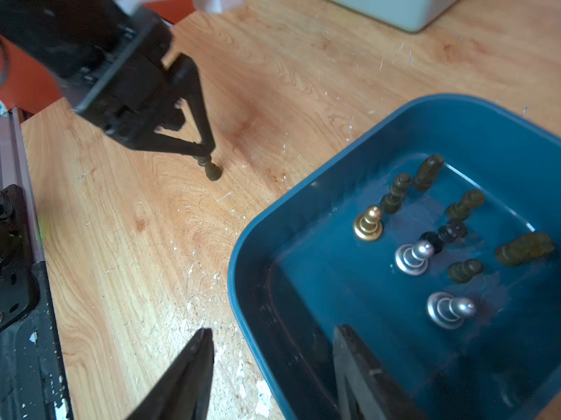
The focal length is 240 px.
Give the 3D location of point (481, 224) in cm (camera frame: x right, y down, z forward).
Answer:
(17.8, 1.2, 21.6)

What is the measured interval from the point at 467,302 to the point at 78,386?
1.081ft

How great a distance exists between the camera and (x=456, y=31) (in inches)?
12.71

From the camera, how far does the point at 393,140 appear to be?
0.727ft

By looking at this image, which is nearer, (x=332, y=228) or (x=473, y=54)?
(x=332, y=228)

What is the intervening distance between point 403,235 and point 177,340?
0.747 ft

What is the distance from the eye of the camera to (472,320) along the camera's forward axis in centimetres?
18.9

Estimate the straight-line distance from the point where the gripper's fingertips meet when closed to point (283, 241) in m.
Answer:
0.127

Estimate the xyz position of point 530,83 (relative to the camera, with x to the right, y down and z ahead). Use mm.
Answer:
(280, -133, 271)

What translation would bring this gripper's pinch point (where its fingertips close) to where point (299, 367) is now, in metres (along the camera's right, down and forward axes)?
(0.017, 0.066, 0.091)

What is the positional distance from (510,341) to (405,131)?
17.0cm

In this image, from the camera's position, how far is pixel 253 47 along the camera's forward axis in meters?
0.385

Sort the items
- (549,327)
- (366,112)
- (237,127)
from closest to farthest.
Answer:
(549,327) < (366,112) < (237,127)

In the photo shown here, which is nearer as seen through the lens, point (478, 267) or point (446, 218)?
point (478, 267)

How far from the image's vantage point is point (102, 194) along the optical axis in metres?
0.309

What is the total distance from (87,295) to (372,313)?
0.960ft

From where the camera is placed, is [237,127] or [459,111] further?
[237,127]

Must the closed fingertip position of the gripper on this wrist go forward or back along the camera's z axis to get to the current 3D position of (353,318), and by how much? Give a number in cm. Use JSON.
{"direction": "forward", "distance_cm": 10.5}

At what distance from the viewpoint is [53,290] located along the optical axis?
260 mm

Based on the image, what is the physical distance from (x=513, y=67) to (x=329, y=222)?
287 mm

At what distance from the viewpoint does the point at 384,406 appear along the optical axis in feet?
0.198

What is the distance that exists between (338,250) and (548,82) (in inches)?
11.71

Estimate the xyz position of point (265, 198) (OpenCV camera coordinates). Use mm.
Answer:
(-18, -12, 265)

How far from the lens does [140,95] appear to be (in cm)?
13.1

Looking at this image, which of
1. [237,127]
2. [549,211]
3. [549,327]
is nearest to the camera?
[549,327]

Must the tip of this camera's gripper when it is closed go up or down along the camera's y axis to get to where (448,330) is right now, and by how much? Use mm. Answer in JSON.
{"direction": "down", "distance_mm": 38}

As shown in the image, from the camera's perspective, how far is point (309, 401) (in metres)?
0.163
